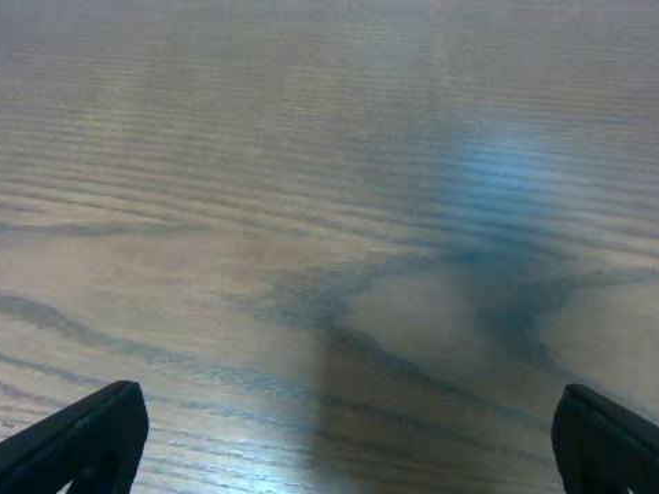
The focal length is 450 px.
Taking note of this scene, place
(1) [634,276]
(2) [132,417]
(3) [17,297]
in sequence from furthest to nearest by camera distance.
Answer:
(3) [17,297]
(1) [634,276]
(2) [132,417]

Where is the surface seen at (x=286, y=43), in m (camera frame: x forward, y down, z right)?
(0.280, -0.128, -0.027)

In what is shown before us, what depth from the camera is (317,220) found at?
0.23m

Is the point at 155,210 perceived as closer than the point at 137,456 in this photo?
No

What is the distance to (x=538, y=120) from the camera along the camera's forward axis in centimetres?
23.9

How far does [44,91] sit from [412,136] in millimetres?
232

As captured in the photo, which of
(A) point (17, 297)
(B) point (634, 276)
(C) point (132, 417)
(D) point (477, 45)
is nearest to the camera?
(C) point (132, 417)

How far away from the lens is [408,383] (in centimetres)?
19.3

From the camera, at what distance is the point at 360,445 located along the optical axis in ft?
0.61

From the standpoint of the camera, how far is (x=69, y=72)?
29.0 cm

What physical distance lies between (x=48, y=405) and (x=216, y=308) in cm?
8.7

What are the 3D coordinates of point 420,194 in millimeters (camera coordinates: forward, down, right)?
(229, -27, 47)

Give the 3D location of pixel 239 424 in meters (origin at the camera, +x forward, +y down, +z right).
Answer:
(0.195, 0.077, -0.039)

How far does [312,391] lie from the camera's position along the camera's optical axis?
197 millimetres

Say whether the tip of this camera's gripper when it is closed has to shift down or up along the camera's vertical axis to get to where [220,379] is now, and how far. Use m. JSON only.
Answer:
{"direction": "down", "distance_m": 0.026}

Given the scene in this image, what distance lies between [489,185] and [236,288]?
138mm

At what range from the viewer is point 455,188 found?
0.748 ft

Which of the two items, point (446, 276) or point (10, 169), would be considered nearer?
point (446, 276)

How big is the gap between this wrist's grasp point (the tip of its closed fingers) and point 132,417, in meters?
0.04

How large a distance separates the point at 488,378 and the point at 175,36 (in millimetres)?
277

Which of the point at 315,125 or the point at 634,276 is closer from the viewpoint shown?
the point at 634,276

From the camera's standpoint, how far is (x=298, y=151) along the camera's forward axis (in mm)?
247

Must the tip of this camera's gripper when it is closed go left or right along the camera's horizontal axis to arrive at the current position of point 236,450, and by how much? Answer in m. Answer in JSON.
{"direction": "left", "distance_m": 0.042}

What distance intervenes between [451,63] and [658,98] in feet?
0.38

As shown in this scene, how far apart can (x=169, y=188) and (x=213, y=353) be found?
0.10 m

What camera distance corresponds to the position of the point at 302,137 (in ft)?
0.82

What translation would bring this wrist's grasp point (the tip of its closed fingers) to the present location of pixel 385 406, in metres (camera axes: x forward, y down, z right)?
(0.096, 0.035, 0.022)
